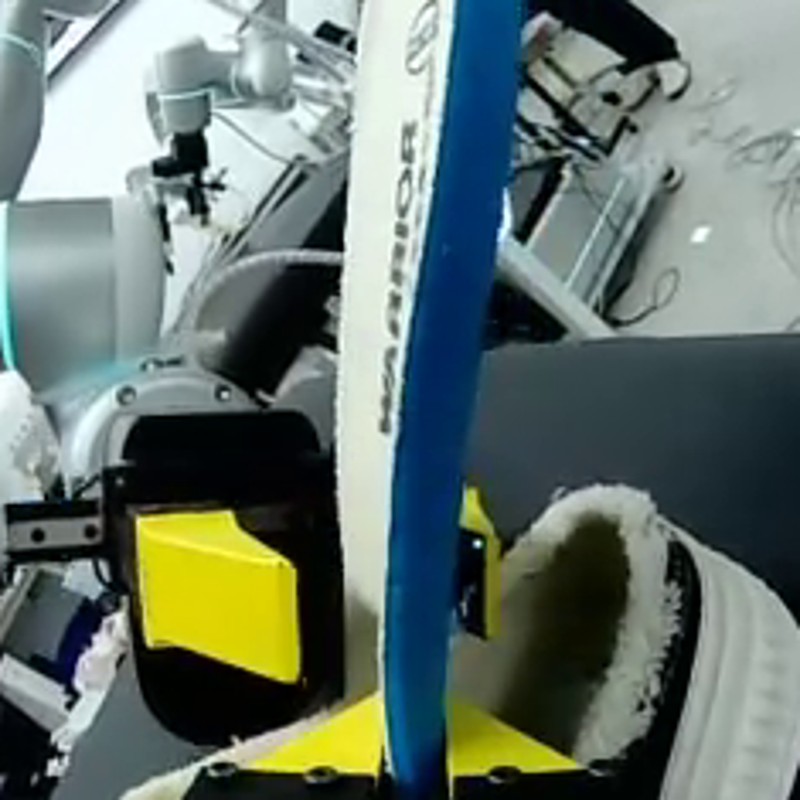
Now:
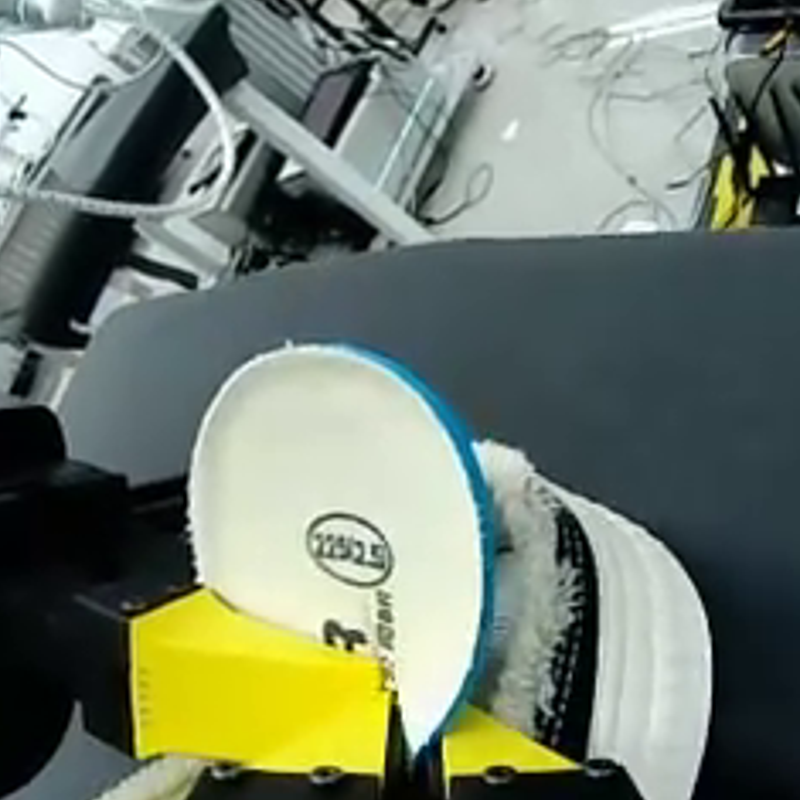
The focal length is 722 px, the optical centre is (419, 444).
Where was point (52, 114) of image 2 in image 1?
[252, 188]
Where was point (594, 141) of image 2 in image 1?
[777, 247]
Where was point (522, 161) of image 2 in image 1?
[708, 265]
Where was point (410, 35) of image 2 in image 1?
[602, 134]
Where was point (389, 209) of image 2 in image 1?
[578, 308]
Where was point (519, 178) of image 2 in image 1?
[705, 283]
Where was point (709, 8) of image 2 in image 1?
out of view
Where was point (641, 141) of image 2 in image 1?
out of view
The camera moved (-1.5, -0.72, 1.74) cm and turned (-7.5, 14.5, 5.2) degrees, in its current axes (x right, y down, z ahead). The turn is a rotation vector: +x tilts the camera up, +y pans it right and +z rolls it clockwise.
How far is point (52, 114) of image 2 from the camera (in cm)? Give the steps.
Same point in image 1: (252, 188)
Lens distortion: too large to triangulate
Depth by eye ≈ 326.1 cm
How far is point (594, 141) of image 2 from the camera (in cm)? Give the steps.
Same point in image 1: (777, 247)
Lens distortion: too large to triangulate
Depth by eye ≈ 143.7 cm
